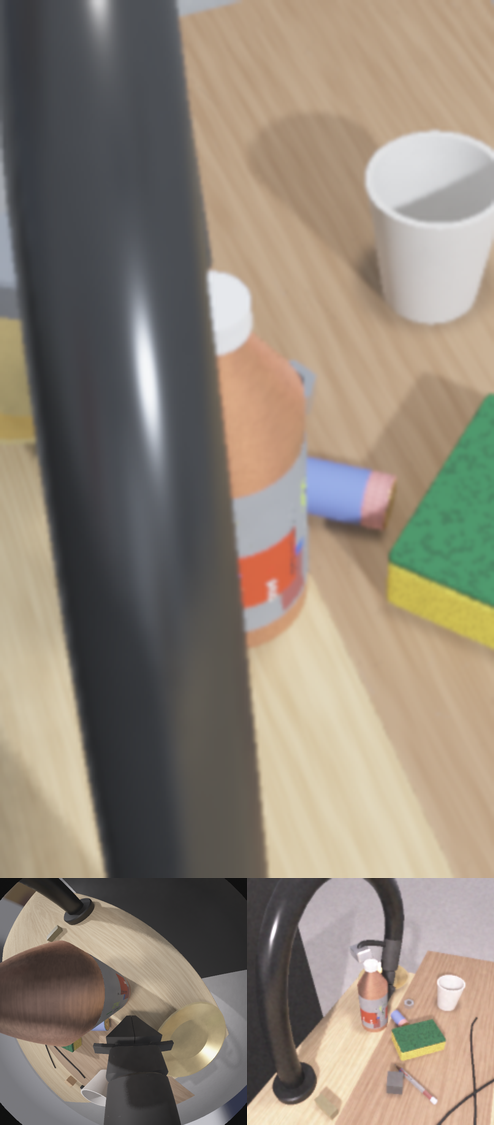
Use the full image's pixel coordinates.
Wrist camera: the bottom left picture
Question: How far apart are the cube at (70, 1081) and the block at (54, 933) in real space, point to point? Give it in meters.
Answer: 0.454m

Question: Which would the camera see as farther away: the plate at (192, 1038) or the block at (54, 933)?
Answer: the block

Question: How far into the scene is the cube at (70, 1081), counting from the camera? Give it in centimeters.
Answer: 22.0cm

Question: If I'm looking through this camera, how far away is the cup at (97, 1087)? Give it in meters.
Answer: 0.135m

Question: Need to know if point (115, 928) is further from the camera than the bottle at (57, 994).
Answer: yes

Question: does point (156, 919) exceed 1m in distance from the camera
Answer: no

